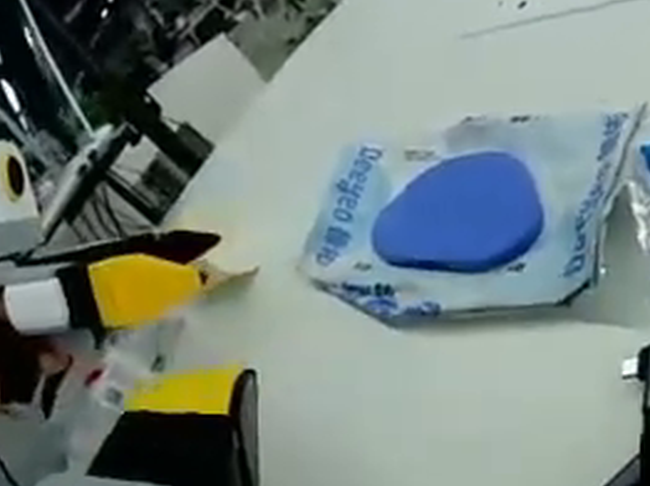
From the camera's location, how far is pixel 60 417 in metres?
0.605

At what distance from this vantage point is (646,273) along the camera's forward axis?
177 millimetres

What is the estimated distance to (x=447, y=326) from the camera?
0.799 ft

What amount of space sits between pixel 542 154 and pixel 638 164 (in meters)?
0.079

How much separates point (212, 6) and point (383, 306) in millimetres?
5522

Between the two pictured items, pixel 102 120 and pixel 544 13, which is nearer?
pixel 544 13

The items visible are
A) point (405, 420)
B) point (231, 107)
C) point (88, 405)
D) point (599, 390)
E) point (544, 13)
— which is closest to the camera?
point (599, 390)

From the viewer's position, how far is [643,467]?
0.412ft

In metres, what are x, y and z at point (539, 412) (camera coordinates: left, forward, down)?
(-0.077, 0.182, 0.068)

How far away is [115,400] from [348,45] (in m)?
0.502

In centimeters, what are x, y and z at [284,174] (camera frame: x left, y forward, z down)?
(4.1, 51.3, -6.5)

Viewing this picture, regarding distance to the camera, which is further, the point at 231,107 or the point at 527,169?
the point at 231,107

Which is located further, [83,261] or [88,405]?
[88,405]

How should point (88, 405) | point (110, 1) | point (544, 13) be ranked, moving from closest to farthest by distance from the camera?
point (544, 13) < point (88, 405) < point (110, 1)

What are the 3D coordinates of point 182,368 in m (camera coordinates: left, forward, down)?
(0.124, 0.426, 0.107)

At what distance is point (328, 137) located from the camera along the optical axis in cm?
49.0

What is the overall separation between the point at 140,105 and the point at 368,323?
2.210 ft

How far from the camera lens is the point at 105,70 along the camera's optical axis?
0.764 metres

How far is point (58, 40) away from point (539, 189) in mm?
697

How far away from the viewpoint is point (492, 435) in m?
0.191

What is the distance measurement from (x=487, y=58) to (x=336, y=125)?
0.563 ft

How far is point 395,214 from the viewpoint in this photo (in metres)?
0.306

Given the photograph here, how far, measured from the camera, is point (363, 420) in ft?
0.813
